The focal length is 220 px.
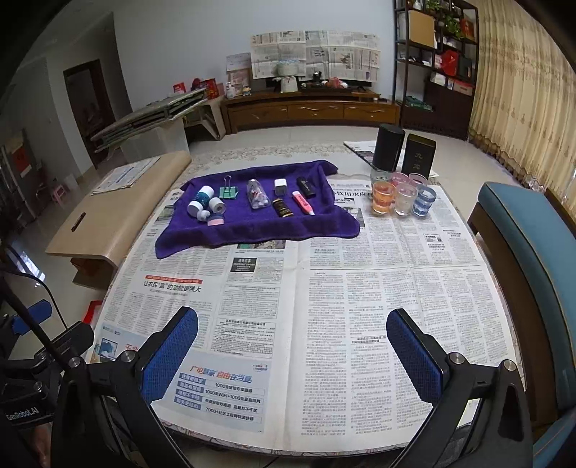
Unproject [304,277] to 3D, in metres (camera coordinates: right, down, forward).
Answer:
(0.019, 0.048, 0.340)

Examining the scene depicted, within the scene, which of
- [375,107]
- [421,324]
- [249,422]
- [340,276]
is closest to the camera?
[249,422]

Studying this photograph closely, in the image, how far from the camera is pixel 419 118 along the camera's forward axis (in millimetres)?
1852

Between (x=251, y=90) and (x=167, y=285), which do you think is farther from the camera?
(x=251, y=90)

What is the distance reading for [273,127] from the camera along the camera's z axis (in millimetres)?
2060

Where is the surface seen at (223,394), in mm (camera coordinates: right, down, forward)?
(-87, 187, 225)

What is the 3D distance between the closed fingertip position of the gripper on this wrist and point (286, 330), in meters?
0.173

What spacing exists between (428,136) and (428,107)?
0.384m

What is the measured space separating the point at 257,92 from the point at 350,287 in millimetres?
2331

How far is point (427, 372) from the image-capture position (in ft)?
0.203

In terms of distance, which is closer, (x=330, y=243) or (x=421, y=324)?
(x=421, y=324)

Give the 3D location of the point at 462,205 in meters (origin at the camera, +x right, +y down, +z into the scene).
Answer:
(1.110, -0.267, 1.115)

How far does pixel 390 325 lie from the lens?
0.101 metres

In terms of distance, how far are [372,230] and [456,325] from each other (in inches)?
9.07

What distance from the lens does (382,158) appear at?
522mm

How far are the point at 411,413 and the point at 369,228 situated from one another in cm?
32.4

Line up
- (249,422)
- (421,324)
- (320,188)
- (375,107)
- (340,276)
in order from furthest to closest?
(375,107) > (320,188) > (340,276) > (421,324) > (249,422)

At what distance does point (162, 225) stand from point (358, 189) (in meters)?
0.471

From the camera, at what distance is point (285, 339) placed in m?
0.276

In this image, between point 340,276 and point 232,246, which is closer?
point 340,276

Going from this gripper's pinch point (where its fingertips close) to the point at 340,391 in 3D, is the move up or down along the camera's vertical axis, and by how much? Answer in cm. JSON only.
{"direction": "down", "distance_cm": 13.9}

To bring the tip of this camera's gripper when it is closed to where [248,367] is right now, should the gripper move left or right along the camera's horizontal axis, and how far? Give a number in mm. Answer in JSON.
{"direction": "left", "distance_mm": 58}

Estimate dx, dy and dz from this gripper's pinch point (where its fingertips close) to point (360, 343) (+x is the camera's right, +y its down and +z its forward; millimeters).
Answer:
(89, 91, 133)

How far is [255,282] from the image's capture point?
0.340m

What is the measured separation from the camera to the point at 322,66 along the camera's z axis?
1648mm

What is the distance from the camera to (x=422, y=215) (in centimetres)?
41.7

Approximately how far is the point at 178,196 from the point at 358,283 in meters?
0.504
